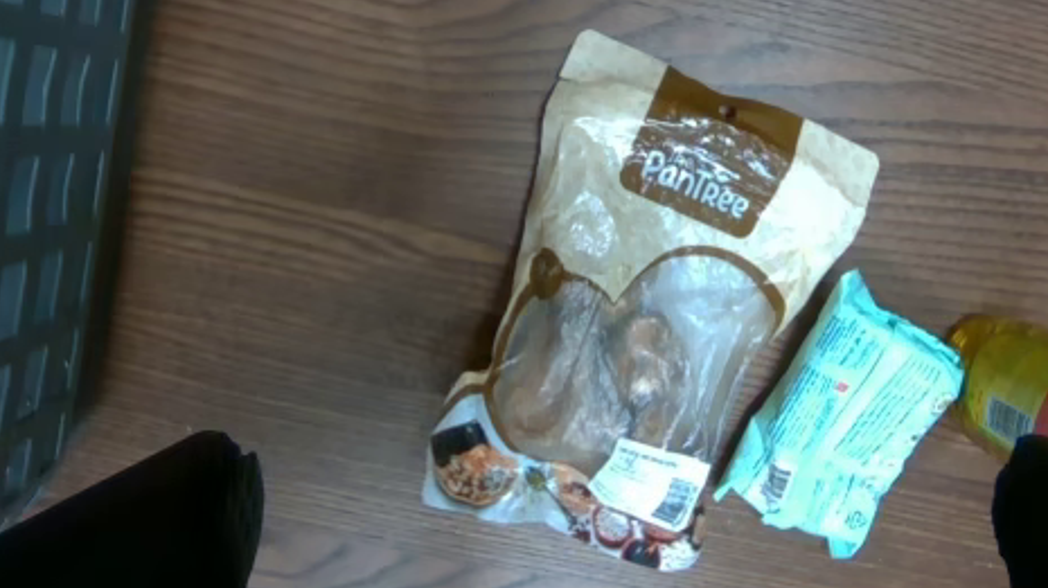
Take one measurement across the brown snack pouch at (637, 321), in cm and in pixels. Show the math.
Physical span: about 21.3 cm
Edge pixels: (553, 526), (731, 98)
Apparent span = sqrt((731 - 553)^2 + (526 - 98)^2) = 464 px
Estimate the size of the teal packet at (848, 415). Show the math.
Physical span: about 11.5 cm
Edge pixels: (778, 526), (908, 323)
Apparent span = sqrt((908 - 778)^2 + (526 - 323)^2) = 241 px
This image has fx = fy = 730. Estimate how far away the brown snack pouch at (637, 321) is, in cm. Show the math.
Depth = focal length * physical span / apparent span = 730 * 21.3 / 464 = 33.5 cm
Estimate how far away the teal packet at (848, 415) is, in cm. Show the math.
Depth = focal length * physical span / apparent span = 730 * 11.5 / 241 = 34.8 cm
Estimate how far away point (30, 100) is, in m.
0.23
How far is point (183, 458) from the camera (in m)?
0.08
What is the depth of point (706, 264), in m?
0.34
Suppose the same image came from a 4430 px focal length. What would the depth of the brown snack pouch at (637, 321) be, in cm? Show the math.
Depth = focal length * physical span / apparent span = 4430 * 21.3 / 464 = 203.4 cm
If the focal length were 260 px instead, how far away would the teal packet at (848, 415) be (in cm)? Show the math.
Depth = focal length * physical span / apparent span = 260 * 11.5 / 241 = 12.4 cm
